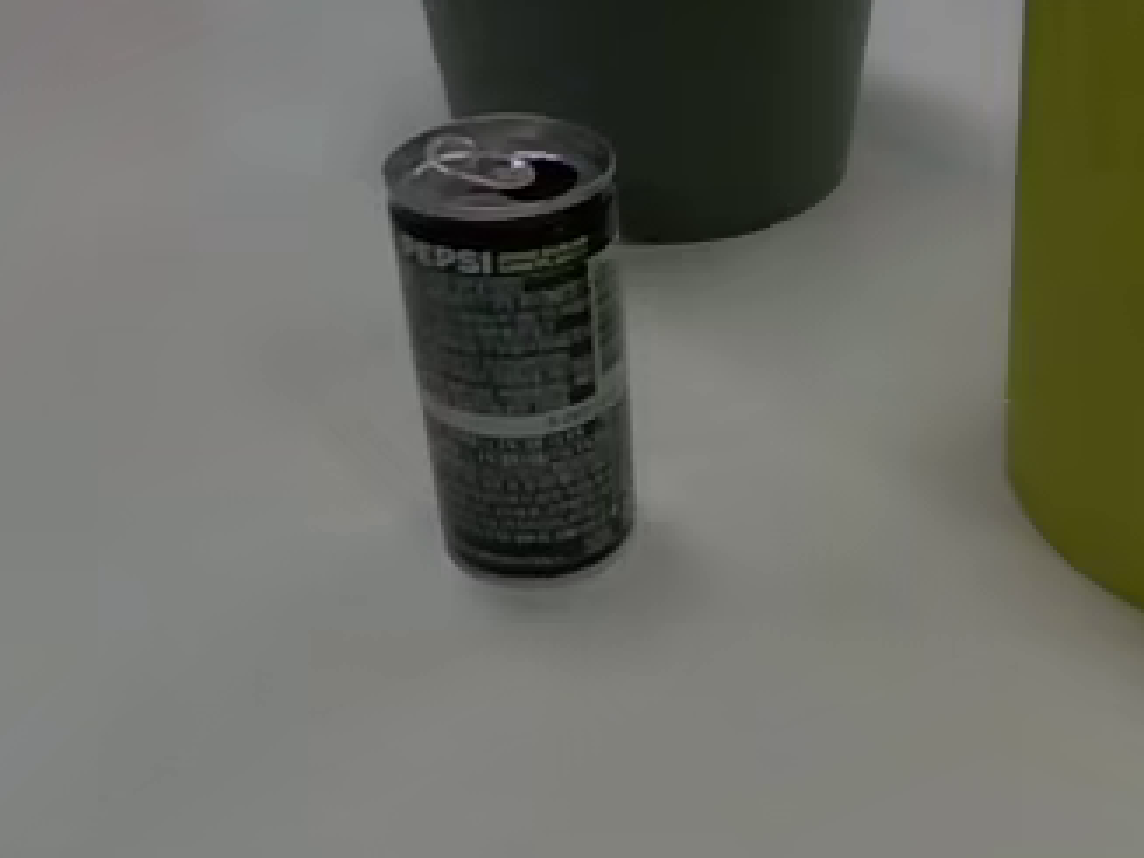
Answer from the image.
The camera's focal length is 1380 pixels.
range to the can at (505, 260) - 29.6 cm
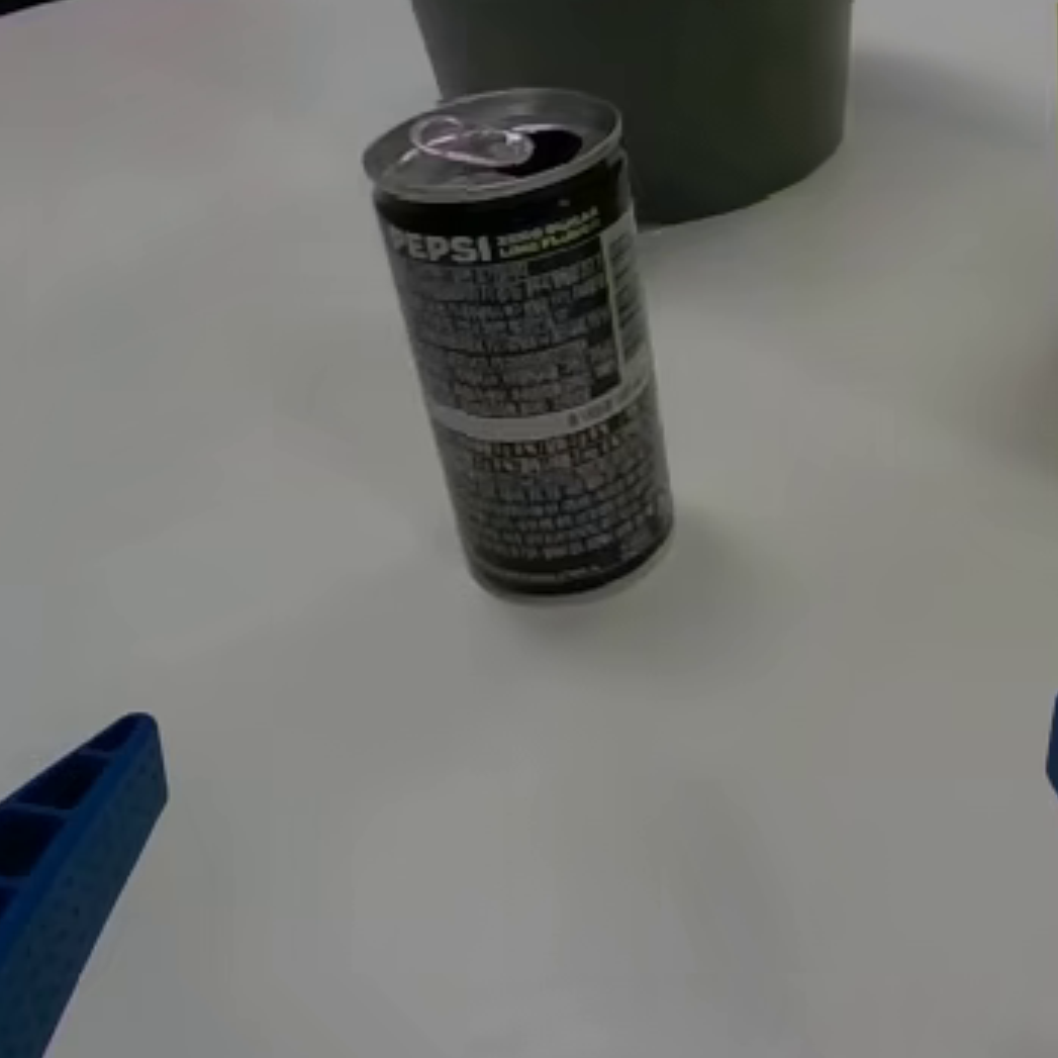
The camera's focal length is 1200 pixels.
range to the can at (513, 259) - 22.6 cm
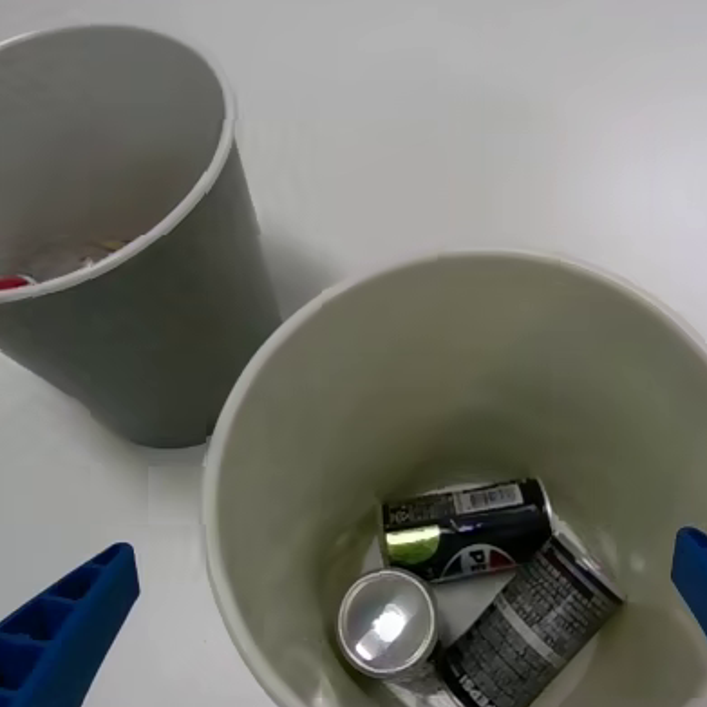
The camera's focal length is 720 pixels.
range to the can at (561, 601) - 37.2 cm
